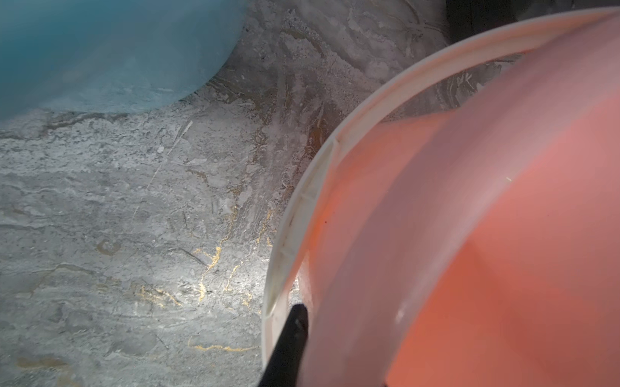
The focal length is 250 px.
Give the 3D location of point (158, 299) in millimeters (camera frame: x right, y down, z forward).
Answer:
(-118, 77, 212)

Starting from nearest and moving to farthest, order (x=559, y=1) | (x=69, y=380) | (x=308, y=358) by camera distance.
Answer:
(x=308, y=358)
(x=559, y=1)
(x=69, y=380)

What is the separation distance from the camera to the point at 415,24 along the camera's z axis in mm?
223

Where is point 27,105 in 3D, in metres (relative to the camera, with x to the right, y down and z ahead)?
(-0.187, -0.055, 0.177)

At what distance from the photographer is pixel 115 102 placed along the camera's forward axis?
18.5cm

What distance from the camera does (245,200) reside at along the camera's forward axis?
0.215m

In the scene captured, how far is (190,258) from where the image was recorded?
213mm

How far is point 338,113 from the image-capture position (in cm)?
22.1

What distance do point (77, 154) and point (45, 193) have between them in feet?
0.107

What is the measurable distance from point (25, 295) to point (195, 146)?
148 millimetres

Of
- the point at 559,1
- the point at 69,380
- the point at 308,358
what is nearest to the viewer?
the point at 308,358

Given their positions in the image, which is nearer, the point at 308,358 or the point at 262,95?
the point at 308,358

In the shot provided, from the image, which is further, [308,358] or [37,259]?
[37,259]

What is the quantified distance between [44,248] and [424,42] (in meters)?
0.341

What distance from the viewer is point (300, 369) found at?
69 mm

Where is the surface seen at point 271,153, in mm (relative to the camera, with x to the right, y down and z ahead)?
(-31, -32, 214)

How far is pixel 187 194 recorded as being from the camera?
205mm

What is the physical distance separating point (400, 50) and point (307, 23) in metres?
0.088

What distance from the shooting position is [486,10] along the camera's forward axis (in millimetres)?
191

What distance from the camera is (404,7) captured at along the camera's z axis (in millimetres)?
219

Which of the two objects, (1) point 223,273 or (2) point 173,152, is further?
(1) point 223,273

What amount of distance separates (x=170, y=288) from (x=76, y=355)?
75 millimetres

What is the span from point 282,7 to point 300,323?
21.1cm
